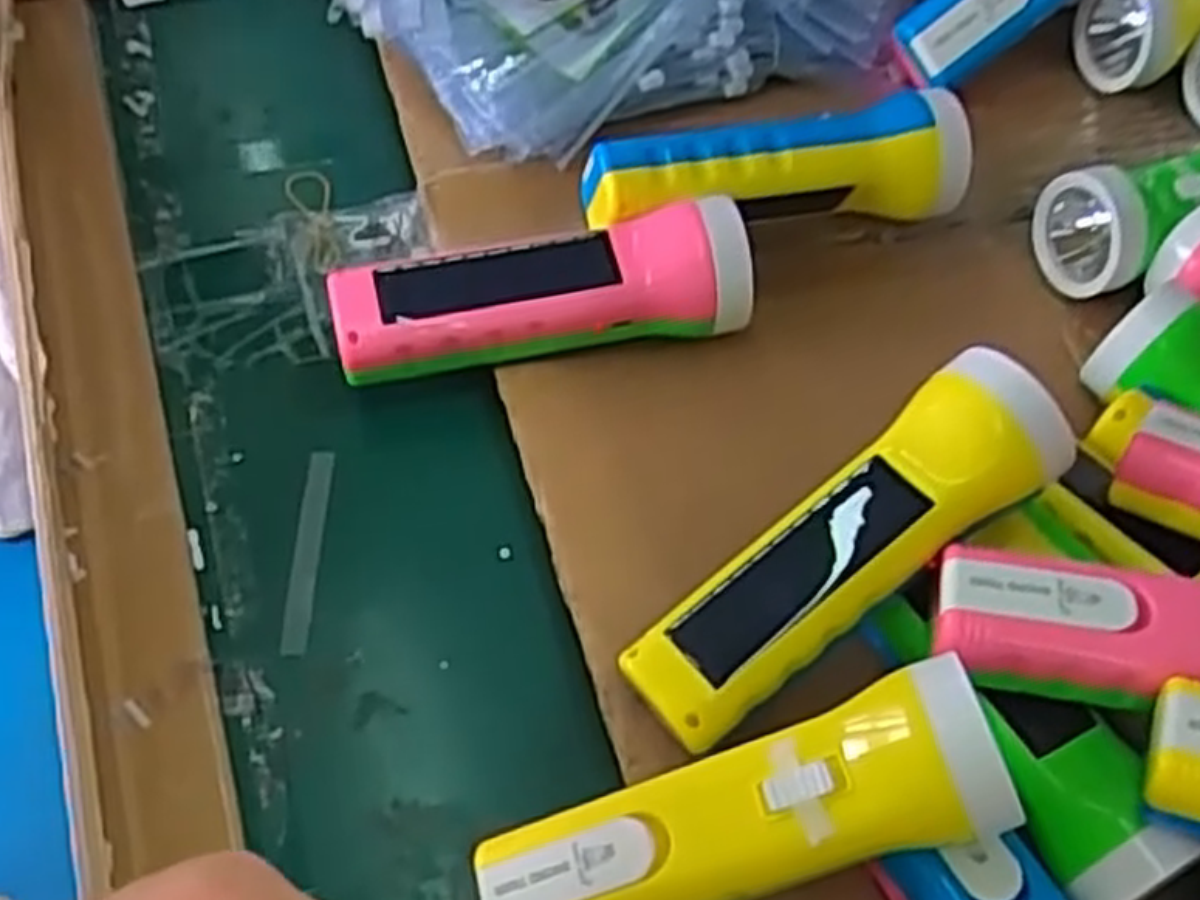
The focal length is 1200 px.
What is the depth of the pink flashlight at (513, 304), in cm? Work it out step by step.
Opposite edges: (331, 320), (752, 263)
Physical size ≈ 17.0 cm
Apparent size = √((752 − 331)² + (320 − 263)²) = 425 px
Depth = focal length × physical size ÷ apparent size = 1200 × 17.0 ÷ 425 = 48.0 cm
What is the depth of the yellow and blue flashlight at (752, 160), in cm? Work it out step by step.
Opposite edges: (587, 162), (973, 157)
Physical size ≈ 16.3 cm
Apparent size = √((973 − 587)² + (162 − 157)²) = 386 px
Depth = focal length × physical size ÷ apparent size = 1200 × 16.3 ÷ 386 = 50.7 cm
